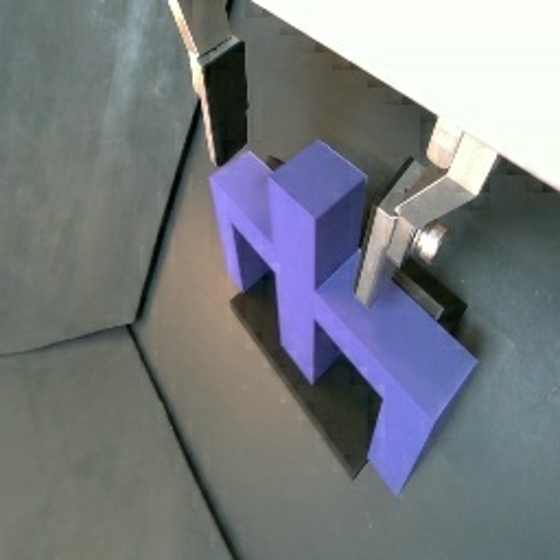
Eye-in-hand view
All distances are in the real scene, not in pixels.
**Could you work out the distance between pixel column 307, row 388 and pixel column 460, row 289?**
95mm

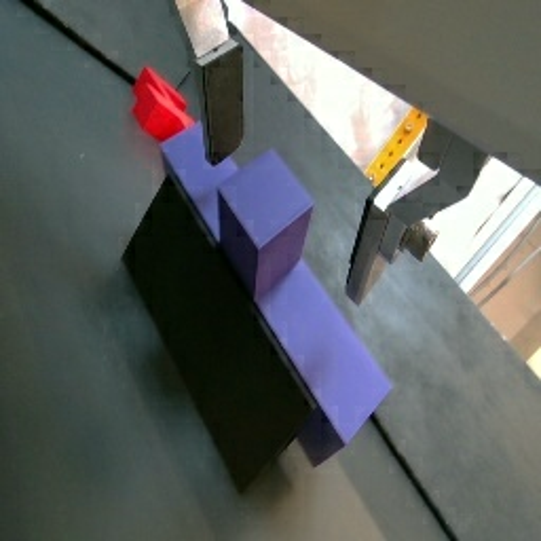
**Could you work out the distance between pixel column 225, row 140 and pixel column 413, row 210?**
92mm

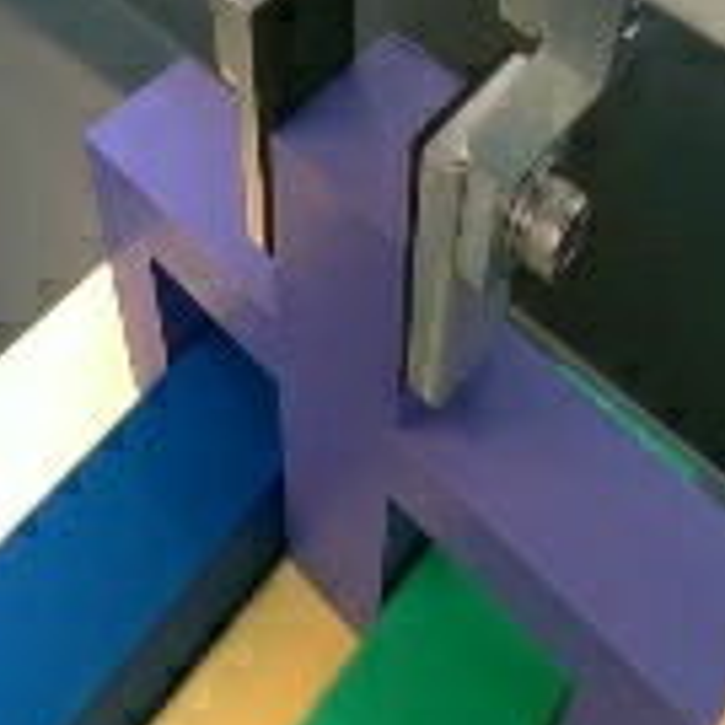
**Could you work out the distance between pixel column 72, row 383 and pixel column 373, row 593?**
106mm

